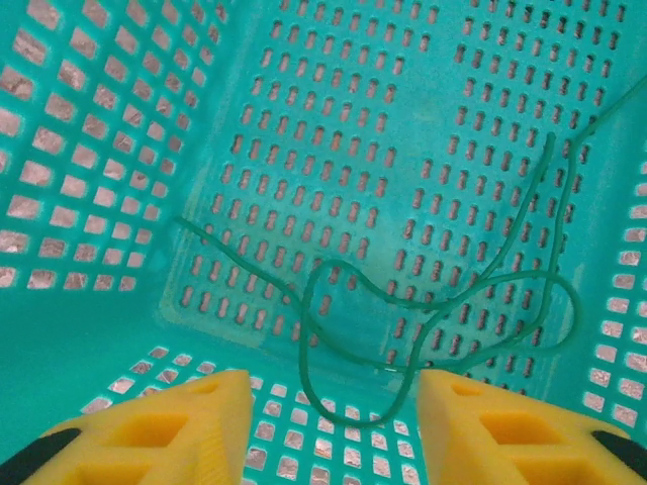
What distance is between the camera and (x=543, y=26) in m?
0.197

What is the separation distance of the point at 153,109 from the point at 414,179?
0.117m

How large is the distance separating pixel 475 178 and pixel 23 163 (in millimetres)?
175

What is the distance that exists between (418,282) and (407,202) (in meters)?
0.038

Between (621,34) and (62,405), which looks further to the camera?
(621,34)

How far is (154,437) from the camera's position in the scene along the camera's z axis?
0.239 feet

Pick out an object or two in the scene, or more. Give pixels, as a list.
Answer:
- green cable (301,338)

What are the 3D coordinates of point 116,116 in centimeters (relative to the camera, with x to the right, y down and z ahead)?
(-7.5, -4.5, 14.0)

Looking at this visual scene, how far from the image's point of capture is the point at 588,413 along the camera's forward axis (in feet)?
0.528

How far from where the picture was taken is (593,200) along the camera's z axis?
187mm

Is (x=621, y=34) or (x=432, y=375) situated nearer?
(x=432, y=375)

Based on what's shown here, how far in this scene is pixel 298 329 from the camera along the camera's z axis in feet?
0.597

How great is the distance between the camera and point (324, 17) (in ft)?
0.639

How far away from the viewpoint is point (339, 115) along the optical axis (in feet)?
0.627

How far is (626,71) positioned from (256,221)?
7.65 inches

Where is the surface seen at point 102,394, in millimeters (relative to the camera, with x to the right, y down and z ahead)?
(-75, 50, 130)

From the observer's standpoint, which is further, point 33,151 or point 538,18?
point 538,18

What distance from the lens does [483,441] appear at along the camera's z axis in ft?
0.199
